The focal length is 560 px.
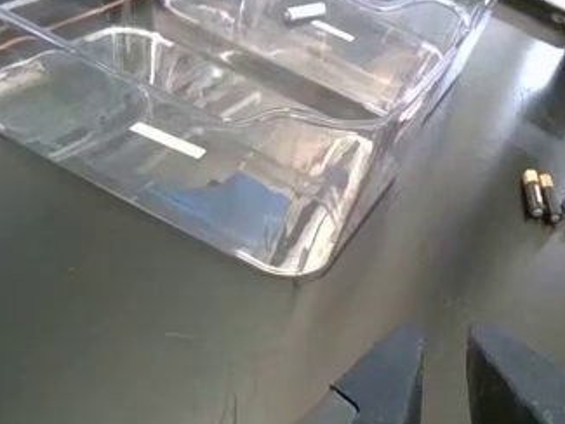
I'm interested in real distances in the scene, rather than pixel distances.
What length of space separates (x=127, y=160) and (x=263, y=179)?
0.251 feet

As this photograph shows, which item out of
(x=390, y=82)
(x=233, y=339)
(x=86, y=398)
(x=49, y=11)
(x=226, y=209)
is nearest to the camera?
(x=86, y=398)

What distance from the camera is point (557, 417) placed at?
0.197 feet

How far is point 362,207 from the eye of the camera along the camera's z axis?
347 mm

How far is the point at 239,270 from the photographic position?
11.99 inches

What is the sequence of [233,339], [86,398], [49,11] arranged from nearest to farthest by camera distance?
[86,398], [233,339], [49,11]

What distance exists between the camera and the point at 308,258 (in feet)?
1.00

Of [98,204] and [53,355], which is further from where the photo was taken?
[98,204]

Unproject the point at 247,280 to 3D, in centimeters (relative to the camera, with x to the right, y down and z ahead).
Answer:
(-1.7, 3.6, 30.0)

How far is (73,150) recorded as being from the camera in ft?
1.07

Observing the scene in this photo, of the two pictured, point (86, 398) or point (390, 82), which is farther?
point (390, 82)

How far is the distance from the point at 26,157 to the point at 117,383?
0.501ft

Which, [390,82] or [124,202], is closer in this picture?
[124,202]

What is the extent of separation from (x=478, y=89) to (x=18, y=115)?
0.35 meters

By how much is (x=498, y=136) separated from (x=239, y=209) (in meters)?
0.25

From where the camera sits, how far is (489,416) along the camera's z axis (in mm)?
81

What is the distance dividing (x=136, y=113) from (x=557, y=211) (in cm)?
27.7

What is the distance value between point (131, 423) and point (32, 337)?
0.06 metres

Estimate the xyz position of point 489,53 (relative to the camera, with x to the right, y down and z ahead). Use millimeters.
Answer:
(208, -162, 551)

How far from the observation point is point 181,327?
0.27 m

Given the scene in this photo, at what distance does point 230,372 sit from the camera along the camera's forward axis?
0.848 ft

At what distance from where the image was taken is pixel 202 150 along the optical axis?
0.28 metres

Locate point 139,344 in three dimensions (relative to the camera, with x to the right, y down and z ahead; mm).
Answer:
(-62, 60, 264)
